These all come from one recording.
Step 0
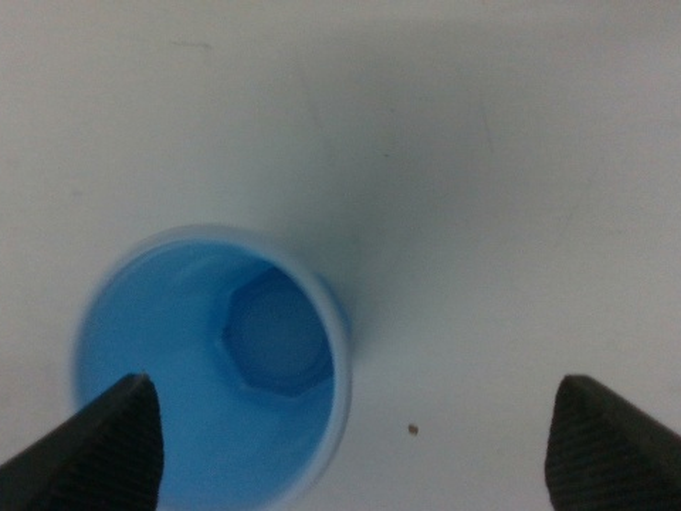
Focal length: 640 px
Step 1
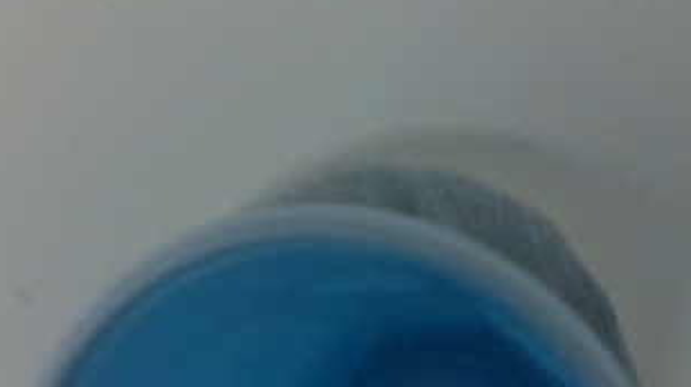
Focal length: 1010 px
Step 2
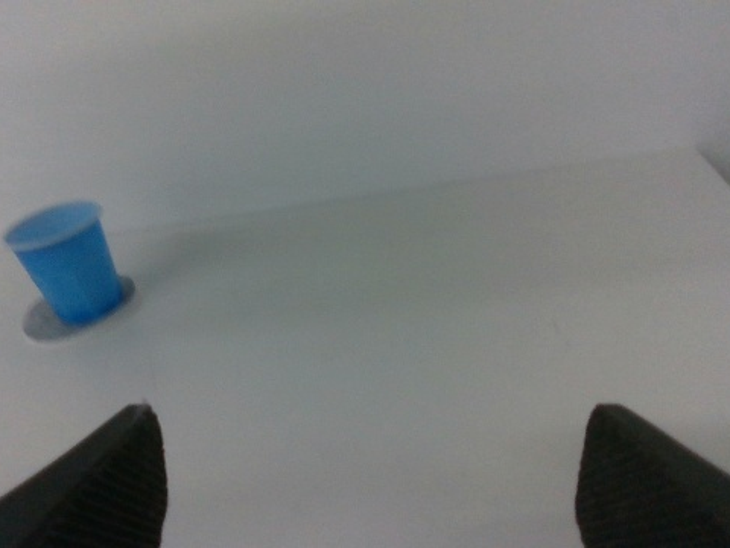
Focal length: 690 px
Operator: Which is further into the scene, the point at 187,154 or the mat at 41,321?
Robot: The point at 187,154
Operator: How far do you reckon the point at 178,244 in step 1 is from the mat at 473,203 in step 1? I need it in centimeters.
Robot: Approximately 5.7 cm
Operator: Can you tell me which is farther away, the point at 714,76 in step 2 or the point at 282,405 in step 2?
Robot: The point at 714,76 in step 2
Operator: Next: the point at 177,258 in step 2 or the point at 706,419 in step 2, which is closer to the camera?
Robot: The point at 706,419 in step 2
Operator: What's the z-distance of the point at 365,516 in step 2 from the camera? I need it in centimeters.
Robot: Approximately 32.5 cm
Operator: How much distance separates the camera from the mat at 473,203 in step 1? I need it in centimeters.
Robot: Approximately 18.5 cm
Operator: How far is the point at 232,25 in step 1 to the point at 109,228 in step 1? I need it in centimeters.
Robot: Approximately 4.7 cm
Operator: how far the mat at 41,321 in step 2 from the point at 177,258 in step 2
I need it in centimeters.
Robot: Approximately 12.6 cm
